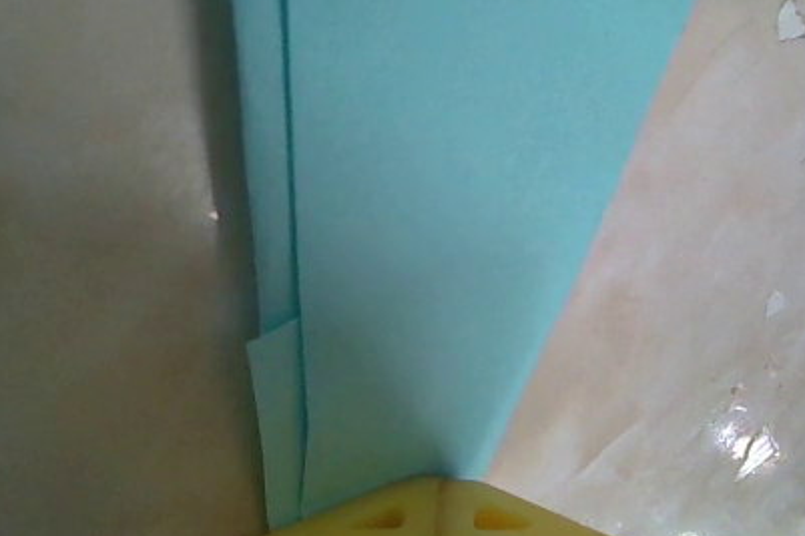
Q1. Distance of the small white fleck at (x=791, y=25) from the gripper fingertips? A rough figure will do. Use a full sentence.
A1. The separation between the fingertips and the small white fleck at (x=791, y=25) measures 8 cm.

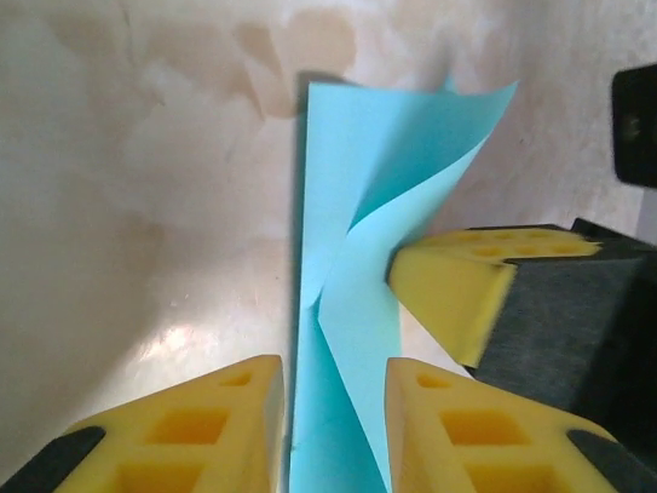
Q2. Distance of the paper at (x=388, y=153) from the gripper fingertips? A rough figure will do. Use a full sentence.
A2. The separation between the fingertips and the paper at (x=388, y=153) measures 7 cm.

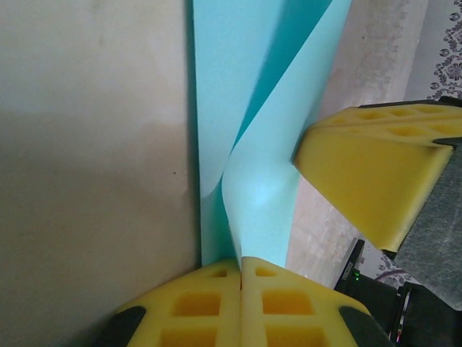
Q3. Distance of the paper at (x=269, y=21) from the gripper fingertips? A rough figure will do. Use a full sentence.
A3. The separation between the fingertips and the paper at (x=269, y=21) measures 7 cm.

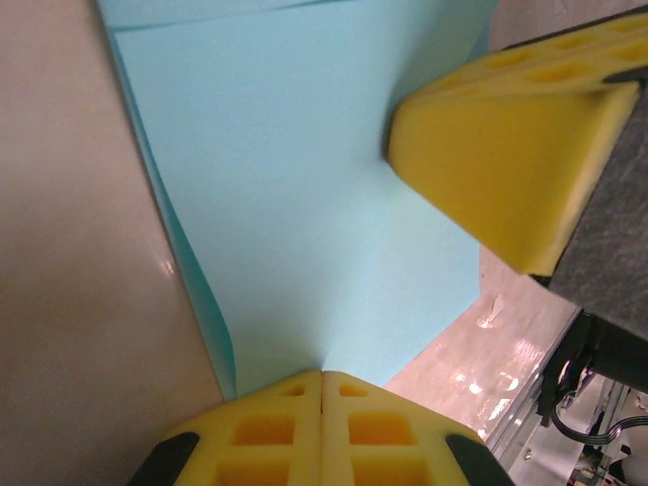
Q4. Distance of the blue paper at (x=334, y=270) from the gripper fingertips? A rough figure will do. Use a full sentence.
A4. The separation between the fingertips and the blue paper at (x=334, y=270) measures 3 cm.

